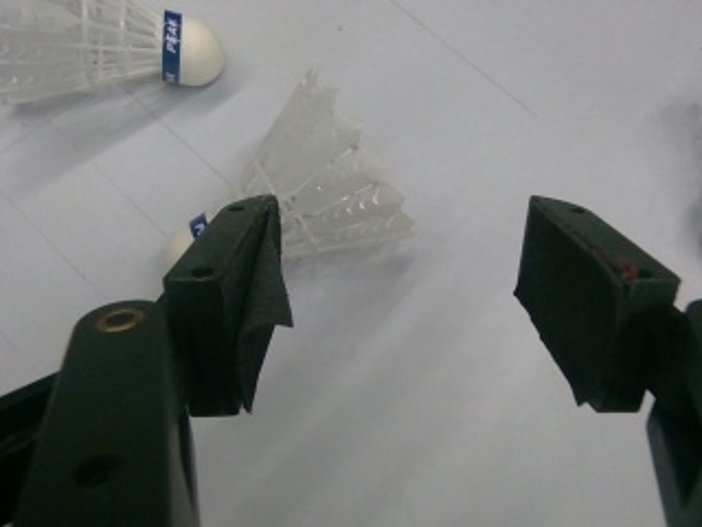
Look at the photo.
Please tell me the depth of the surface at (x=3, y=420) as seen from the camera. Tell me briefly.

Roughly 67 millimetres.

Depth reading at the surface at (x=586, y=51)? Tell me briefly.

Approximately 225 millimetres.

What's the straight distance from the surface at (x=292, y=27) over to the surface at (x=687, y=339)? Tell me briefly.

Around 205 millimetres.

